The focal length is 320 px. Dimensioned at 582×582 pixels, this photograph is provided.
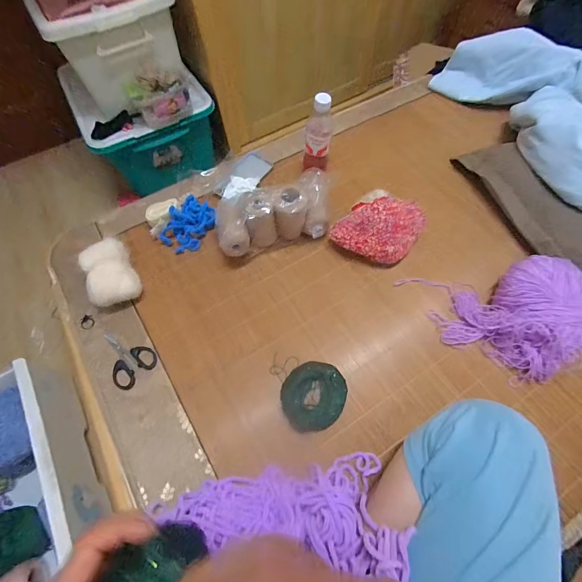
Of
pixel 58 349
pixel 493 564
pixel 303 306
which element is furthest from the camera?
pixel 58 349

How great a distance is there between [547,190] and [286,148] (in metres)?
0.580

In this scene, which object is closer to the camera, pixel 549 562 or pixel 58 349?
pixel 549 562

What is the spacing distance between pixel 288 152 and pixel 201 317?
48.5cm

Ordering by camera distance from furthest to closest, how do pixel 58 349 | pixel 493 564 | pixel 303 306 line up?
pixel 58 349 > pixel 303 306 > pixel 493 564

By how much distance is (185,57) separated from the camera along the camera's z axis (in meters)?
1.150

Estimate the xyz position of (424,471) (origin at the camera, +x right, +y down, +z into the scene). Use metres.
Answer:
(0.154, 0.209, 0.373)

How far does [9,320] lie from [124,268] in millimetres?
1135

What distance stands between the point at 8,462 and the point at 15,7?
174.6cm

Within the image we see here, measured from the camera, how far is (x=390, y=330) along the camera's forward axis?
1.980 ft

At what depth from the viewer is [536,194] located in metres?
0.665

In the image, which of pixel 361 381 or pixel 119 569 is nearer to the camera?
pixel 119 569

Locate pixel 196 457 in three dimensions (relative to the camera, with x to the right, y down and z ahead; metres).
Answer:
(-0.146, 0.257, 0.498)

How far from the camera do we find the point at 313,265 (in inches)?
25.58

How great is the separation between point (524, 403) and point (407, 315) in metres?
0.228

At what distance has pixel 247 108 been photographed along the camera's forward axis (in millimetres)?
1394

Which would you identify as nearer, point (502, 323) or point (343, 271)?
point (502, 323)

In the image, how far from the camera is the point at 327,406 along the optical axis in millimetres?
525

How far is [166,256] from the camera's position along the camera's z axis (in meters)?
0.668

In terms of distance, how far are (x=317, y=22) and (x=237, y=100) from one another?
44.1 centimetres

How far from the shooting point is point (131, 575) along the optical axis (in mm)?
233

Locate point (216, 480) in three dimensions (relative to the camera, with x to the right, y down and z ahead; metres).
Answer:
(-0.112, 0.285, 0.486)

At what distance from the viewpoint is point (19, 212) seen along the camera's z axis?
1474 mm
